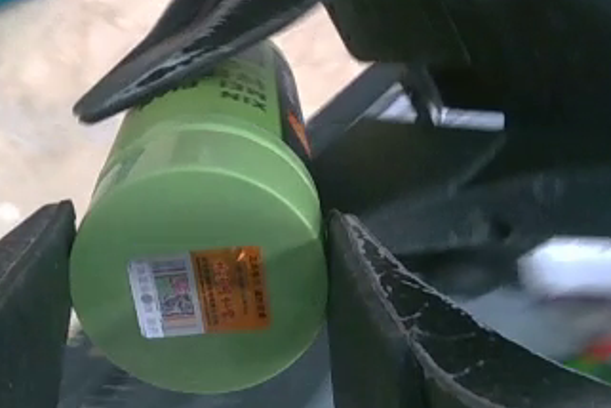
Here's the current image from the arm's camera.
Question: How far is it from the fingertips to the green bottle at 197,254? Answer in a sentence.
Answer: The green bottle at 197,254 lies roughly 13mm from the fingertips.

